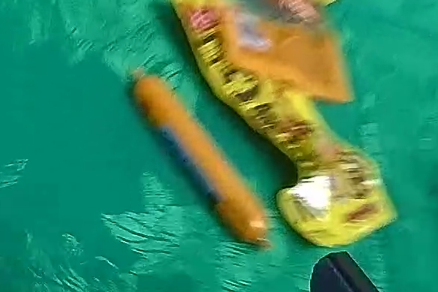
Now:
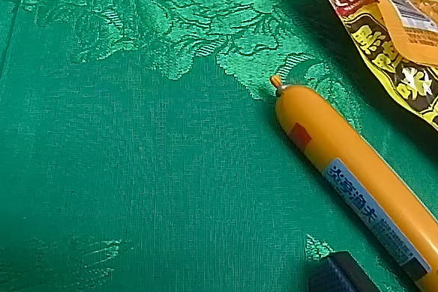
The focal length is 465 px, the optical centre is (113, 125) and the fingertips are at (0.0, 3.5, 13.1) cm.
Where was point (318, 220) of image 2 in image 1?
[153, 163]
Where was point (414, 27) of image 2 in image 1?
[247, 44]
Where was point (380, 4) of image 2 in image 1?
[228, 25]
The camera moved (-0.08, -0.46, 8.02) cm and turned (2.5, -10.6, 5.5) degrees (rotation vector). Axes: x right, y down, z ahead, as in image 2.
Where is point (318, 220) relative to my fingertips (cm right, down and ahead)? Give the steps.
Match in image 1: (153, 163)
Lens distortion: too large to triangulate
Depth by eye ≈ 12.2 cm
Right of the camera ≈ 5.9 cm
Down from the camera ≈ 2.7 cm
From the fingertips = (right, down, depth) - fingertips = (5.9, 2.7, 12.2) - (0.0, 3.5, 13.1) = (5.9, -0.8, -0.9) cm
Between the fingers? no
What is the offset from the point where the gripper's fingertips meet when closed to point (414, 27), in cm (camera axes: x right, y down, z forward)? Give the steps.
Match in image 1: (247, 44)
Lens distortion: too large to triangulate
Depth by eye ≈ 14.5 cm
Right of the camera ≈ 11.3 cm
Down from the camera ≈ -3.7 cm
From the fingertips = (right, down, depth) - fingertips = (11.3, -3.7, 14.5) - (0.0, 3.5, 13.1) = (11.3, -7.2, 1.4) cm
Between the fingers? no
